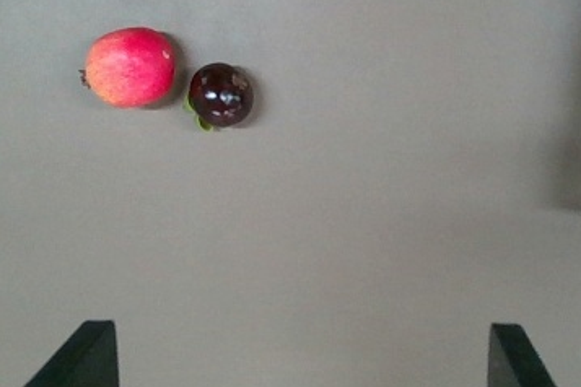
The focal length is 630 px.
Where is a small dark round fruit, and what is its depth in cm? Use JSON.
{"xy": [218, 86], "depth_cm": 57.4}
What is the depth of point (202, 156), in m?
0.632
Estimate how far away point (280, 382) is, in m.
0.648
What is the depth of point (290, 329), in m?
0.644
